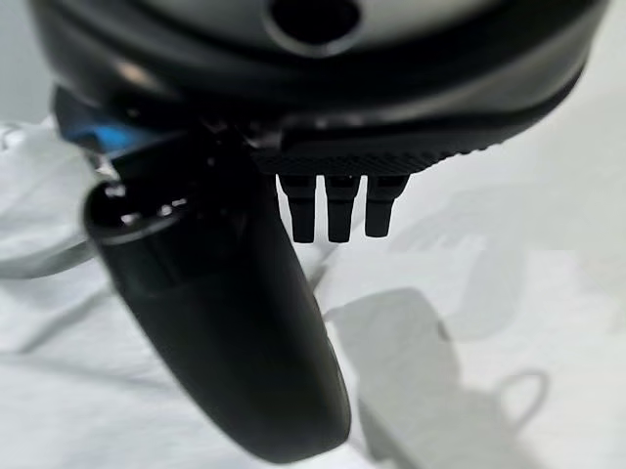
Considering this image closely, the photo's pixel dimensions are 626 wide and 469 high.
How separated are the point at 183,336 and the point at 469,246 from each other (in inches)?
10.01

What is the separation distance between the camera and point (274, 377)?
0.08m

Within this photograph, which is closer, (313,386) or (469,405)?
(313,386)

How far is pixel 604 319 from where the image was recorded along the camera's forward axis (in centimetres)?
19.4

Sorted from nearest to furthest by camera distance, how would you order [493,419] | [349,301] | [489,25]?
[489,25]
[493,419]
[349,301]

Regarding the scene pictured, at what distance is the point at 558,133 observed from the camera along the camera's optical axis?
27.1 cm

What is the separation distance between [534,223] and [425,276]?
95 millimetres

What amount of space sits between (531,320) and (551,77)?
0.20m

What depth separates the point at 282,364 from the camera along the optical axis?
0.246ft

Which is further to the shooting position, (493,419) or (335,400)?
(493,419)

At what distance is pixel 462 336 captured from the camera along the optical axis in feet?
0.74

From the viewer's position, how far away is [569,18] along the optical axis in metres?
0.06

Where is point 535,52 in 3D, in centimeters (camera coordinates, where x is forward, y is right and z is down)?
(5.5, 4.2, -3.6)

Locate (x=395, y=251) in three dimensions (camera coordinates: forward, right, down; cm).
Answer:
(28.6, 8.1, 0.7)

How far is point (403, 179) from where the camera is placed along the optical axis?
0.419 ft

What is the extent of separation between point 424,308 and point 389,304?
0.03 m

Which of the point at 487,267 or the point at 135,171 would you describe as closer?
the point at 135,171

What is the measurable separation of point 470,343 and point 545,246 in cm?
9.7

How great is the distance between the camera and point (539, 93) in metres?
0.07

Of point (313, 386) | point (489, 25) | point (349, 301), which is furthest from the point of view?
point (349, 301)

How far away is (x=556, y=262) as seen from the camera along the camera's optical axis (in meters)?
0.22

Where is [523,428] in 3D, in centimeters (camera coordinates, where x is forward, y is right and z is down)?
(18.8, 13.5, 11.8)

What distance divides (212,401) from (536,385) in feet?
0.71
